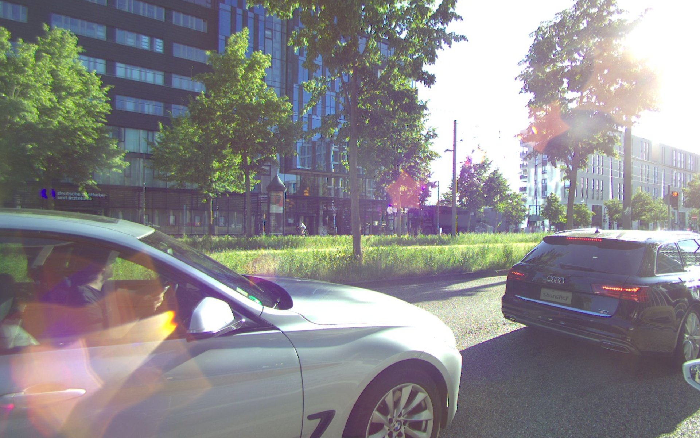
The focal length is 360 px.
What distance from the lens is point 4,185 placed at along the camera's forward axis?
22.5 meters

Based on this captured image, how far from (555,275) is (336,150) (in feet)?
20.4

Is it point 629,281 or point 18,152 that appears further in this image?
point 18,152

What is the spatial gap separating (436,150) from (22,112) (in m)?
20.9

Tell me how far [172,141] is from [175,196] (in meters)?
13.5

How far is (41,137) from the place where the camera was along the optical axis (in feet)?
51.1

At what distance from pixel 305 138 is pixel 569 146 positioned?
40.0 ft

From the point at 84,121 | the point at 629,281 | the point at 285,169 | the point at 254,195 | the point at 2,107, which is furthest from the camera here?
the point at 285,169

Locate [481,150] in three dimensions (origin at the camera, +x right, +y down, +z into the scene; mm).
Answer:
(15715, -8285, 43882)

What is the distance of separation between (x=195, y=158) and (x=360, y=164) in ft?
31.5

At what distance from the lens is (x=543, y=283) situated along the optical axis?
429 centimetres

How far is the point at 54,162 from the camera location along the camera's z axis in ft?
74.7

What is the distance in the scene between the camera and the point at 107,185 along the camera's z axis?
3664 centimetres

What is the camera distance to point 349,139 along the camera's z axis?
354 inches

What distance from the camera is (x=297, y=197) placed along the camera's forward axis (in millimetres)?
55612

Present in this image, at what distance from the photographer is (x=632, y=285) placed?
3.70 meters

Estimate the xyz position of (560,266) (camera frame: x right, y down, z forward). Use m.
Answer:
(2.39, 0.50, 4.12)

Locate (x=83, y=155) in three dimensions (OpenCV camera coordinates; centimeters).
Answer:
(-1765, -417, 2355)

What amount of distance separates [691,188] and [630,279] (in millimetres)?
67250

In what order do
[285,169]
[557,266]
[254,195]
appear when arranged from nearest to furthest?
[557,266], [254,195], [285,169]

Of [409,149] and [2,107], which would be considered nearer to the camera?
[2,107]

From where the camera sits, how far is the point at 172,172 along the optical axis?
91.2 feet

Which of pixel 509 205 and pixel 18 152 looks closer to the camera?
pixel 18 152
